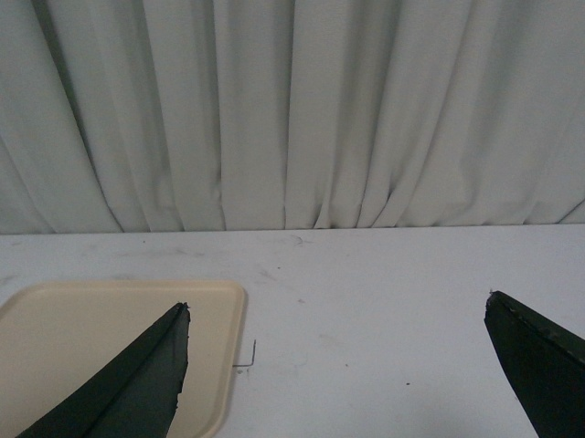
Prompt: Which is farther out, point (144, 21) or point (242, 400)? Answer in a sentence.
Response: Point (144, 21) is farther.

Prompt: Roughly how much farther back than point (76, 396) is point (211, 219), in cm? Tell me briefly.
Response: By about 54.5 cm.

Prompt: Work out how far point (45, 368) is from the camera's viewpoint. Use cm. Answer in a sentence.
Response: That's 39.7 cm.

Prompt: So how far is point (144, 21) from point (310, 225), in cm? Tell me briefly.
Response: Around 37.9 cm.

Prompt: Along the viewing direction, how far away is point (310, 225), in cm? Tell me briefly.
Response: Looks like 63.1 cm.

Prompt: From the camera, how far is point (165, 253), in cm? Answer in a sentence.
Response: Its depth is about 57.8 cm.

